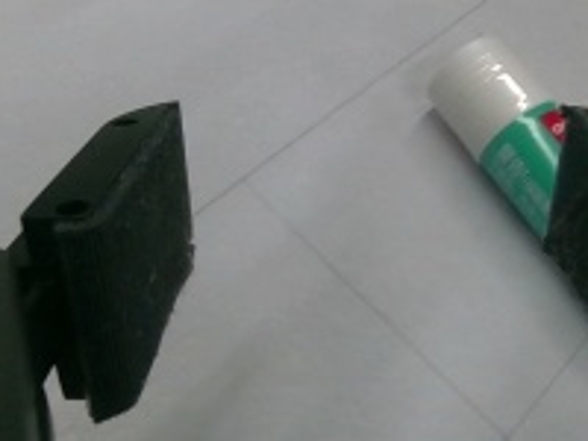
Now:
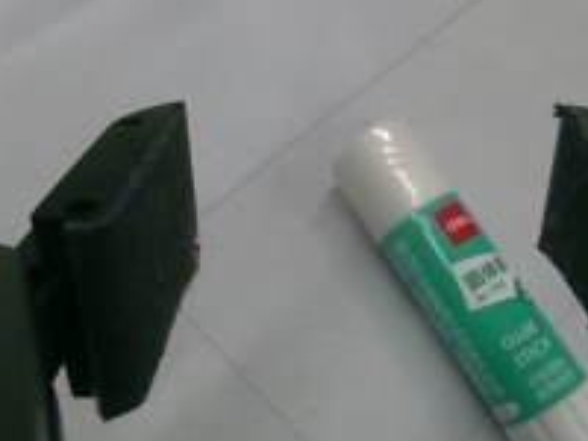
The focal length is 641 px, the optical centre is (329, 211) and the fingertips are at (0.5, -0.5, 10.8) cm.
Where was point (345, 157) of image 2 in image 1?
[441, 76]
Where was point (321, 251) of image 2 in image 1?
[418, 168]
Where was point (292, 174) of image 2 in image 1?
[385, 102]
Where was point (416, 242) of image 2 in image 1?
[522, 144]
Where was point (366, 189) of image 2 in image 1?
[463, 103]
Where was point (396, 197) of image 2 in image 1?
[498, 104]
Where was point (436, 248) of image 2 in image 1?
[544, 147]
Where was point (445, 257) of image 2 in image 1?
[553, 156]
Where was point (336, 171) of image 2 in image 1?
[432, 93]
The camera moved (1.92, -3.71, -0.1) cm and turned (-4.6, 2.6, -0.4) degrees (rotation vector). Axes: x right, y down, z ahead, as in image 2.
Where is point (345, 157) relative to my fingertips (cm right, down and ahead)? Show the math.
Match in image 1: (441, 76)
Lens distortion: small
With the camera's turn undone = (441, 76) rotated by (4.6, -2.6, 0.4) degrees = (414, 23)
Shift in y = 23 - 157 = -134 px
Pixels from centre = 23 - 211 = -188 px
Depth = (focal length * move down - pixels from centre * move ahead) / shift = (641 * (-3.71) - (-188) * (-0.1)) / (-134) = (-2378.11 - 18.8) / (-134) = -2396.91 / (-134) = 17.9 cm
Right of the camera = (x - centre x) * depth / focal length = (345 - 329) * 17.9 / 641 = 0.4 cm
Down from the camera = (y - centre y) * depth / focal length = (157 - 211) * 17.9 / 641 = -1.5 cm
From the fingertips = (right, down, depth) - fingertips = (0.4, -1.5, 17.9) - (0.5, -0.5, 10.8) = (-0.1, -1.0, 7.1) cm
Would the fingertips close on that exact spot? no
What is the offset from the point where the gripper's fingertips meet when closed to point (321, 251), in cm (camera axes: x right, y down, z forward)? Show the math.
Match in image 1: (418, 168)
Lens distortion: small
With the camera's turn undone = (418, 168) rotated by (4.6, -2.6, 0.4) degrees = (390, 117)
Shift in y = 117 - 251 = -134 px
Pixels from centre = 117 - 211 = -94 px
Depth = (focal length * move down - pixels from centre * move ahead) / shift = (641 * (-3.71) - (-94) * (-0.1)) / (-134) = (-2378.11 - 9.4) / (-134) = -2387.51 / (-134) = 17.8 cm
Right of the camera = (x - centre x) * depth / focal length = (321 - 329) * 17.8 / 641 = -0.2 cm
Down from the camera = (y - centre y) * depth / focal length = (251 - 211) * 17.8 / 641 = 1.1 cm
From the fingertips = (right, down, depth) - fingertips = (-0.2, 1.1, 17.8) - (0.5, -0.5, 10.8) = (-0.7, 1.6, 7.0) cm
Would the fingertips close on that exact spot? no
